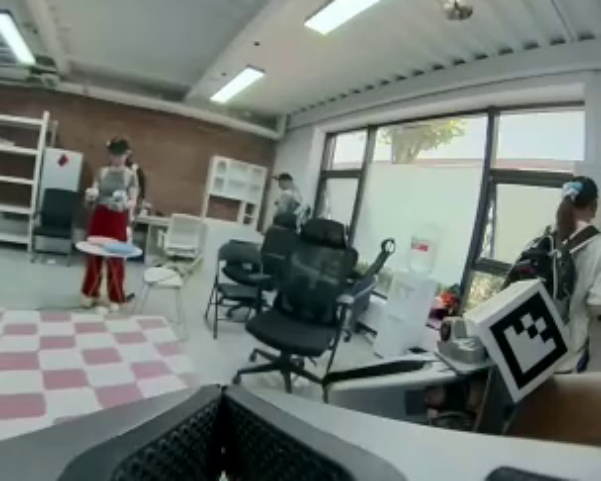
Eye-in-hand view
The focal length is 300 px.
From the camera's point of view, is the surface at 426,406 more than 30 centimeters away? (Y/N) N.
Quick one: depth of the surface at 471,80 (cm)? Roughly 257.4 centimeters.
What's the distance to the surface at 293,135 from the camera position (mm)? Roughly 4900 millimeters.
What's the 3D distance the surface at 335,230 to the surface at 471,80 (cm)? Roughly 202.5 centimeters.
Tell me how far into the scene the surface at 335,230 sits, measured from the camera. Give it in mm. Roughly 2167 millimeters.
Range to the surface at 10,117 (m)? Roughly 2.656 meters.
